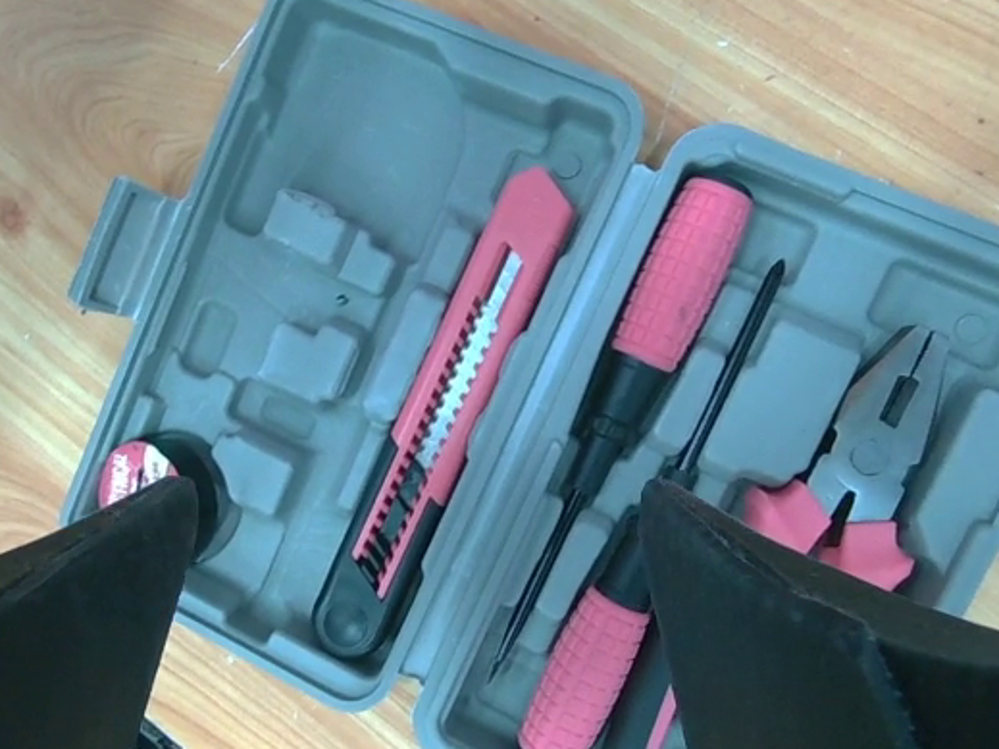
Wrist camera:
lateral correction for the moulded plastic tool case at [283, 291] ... left
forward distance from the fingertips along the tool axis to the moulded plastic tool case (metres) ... 0.101
